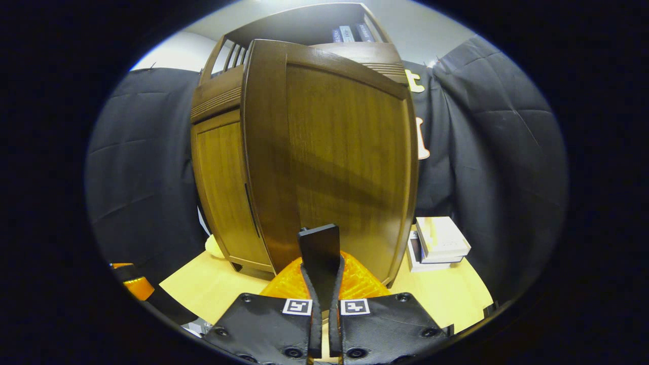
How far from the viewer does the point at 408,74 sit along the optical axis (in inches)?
33.07

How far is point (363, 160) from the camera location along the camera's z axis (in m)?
0.20

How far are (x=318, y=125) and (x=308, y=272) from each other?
0.15 meters

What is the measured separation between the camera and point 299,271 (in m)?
0.10

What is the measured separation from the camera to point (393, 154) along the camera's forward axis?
23.7cm

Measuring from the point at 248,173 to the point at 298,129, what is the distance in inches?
2.59

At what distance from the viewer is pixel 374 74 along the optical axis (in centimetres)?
17.7

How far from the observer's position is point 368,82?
0.17 meters

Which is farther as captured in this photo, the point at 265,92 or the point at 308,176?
the point at 308,176

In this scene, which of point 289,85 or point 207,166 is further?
point 207,166

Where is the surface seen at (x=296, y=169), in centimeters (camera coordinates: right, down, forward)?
(-2.7, -1.8, 14.9)

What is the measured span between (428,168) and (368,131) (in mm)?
933

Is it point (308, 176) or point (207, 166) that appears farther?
point (207, 166)

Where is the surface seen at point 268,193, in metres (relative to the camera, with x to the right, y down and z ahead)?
(-0.049, 0.007, 0.134)

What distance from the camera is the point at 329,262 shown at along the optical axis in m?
0.11

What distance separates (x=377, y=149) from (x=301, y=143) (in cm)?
11.7

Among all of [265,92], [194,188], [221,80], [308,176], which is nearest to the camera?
[265,92]

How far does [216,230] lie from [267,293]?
0.45 meters

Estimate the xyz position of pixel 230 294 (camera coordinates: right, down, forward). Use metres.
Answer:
(-0.318, 0.409, 0.356)

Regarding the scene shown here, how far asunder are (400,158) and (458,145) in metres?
0.87

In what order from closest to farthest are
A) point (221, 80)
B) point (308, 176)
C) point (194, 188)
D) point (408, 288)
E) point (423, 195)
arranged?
point (308, 176), point (221, 80), point (408, 288), point (194, 188), point (423, 195)

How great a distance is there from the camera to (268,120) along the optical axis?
4.71 inches

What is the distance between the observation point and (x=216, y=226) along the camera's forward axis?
1.304ft
